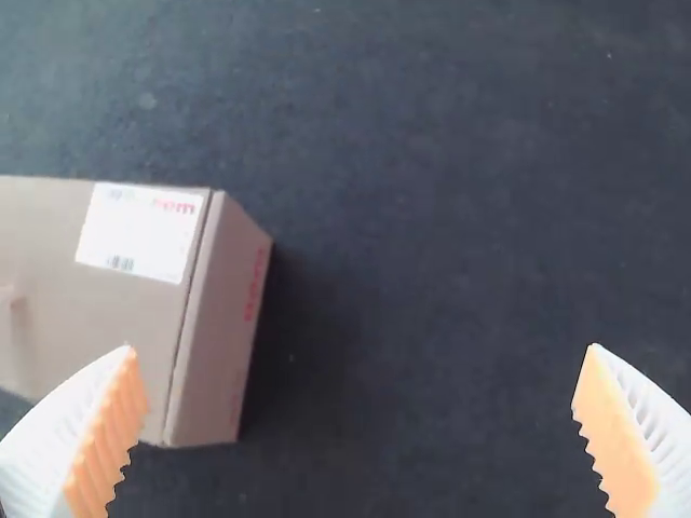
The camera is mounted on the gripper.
how much further is point (314, 364) than the box at (107, 313) from the cam
Report lengths in inches. Reply in plain English. Point (314, 364) is farther by 2.8 in.
Is point (565, 345) less than 20 in away from where the picture was taken? yep
Now find how far point (312, 270) is from the box at (107, 313). Report lengths in inches. Reply in plain English. It comes to 5.1 in.
I'd like the distance from the camera to point (268, 442). Report lengths in inches. Reply in plain English. Around 13.1 in.
